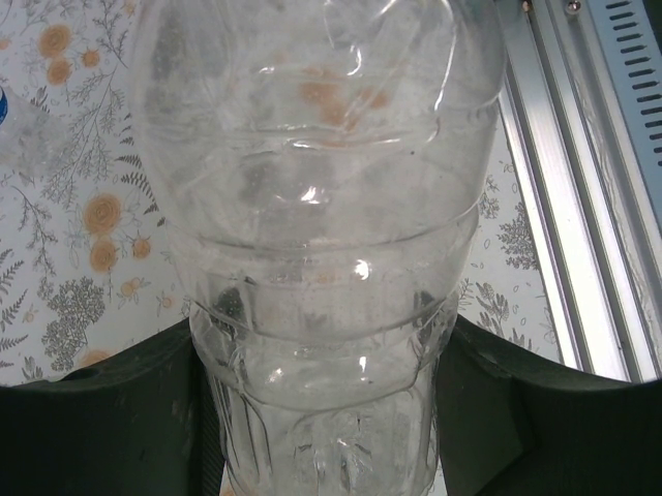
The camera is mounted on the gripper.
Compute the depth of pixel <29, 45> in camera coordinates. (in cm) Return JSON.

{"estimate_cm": 44.1}

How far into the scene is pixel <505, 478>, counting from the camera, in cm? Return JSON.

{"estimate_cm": 7.3}

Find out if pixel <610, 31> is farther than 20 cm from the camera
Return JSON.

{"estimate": true}

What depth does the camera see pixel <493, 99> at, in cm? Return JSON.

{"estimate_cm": 33.7}

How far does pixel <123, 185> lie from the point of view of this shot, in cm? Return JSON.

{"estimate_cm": 38.6}

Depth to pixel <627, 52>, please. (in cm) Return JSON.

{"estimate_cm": 32.8}

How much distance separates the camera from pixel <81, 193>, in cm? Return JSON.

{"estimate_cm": 39.3}

